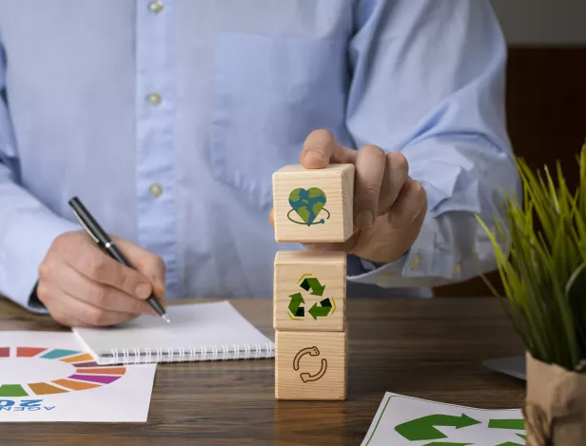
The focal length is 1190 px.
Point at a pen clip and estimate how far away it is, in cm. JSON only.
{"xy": [85, 226], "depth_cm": 99.9}
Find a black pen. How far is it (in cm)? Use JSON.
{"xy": [108, 246], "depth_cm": 97.9}
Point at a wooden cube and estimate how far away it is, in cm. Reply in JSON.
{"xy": [314, 203], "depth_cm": 77.8}
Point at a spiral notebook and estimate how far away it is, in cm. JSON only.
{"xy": [180, 337], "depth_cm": 91.8}
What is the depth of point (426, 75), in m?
1.136
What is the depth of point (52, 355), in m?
0.878
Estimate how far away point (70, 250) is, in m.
0.978
